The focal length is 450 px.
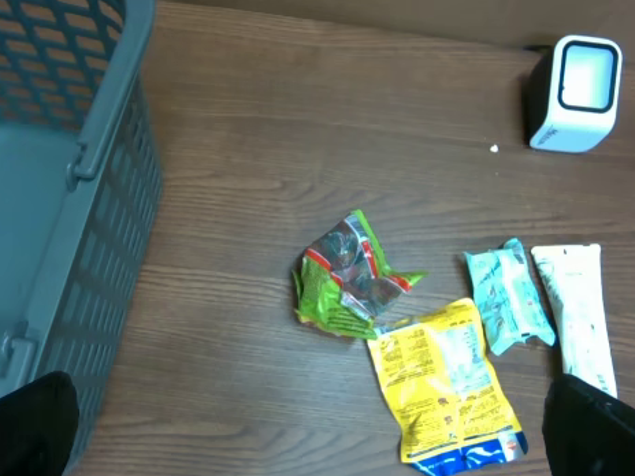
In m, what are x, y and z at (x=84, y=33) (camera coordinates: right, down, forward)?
(-0.186, -0.163, 0.347)

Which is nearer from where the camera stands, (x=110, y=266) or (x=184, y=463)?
(x=110, y=266)

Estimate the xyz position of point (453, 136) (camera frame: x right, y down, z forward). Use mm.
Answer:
(182, -137, 601)

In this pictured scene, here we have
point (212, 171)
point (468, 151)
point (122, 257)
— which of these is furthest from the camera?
point (468, 151)

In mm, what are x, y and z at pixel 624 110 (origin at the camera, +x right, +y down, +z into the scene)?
(441, -184, 646)

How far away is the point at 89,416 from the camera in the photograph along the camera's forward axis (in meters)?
0.399

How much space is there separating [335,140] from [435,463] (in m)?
0.393

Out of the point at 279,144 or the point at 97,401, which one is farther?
the point at 279,144

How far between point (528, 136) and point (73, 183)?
1.870 ft

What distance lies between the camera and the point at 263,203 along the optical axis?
542 mm

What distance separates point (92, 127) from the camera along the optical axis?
0.791 ft

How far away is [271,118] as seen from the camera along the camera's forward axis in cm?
57.8

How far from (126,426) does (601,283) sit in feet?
1.911

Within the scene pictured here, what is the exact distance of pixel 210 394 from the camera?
47.2cm

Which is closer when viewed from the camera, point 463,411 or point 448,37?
point 463,411

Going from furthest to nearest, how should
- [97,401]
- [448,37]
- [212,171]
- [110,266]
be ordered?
[448,37], [212,171], [97,401], [110,266]

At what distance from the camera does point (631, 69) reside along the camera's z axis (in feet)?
2.195

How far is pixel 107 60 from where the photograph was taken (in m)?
0.371

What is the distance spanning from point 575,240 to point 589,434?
57.6 cm

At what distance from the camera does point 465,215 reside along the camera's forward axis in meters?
0.569

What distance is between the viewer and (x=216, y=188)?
541 mm

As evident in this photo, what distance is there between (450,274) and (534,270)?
10.8cm

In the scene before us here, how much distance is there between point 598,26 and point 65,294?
0.718m
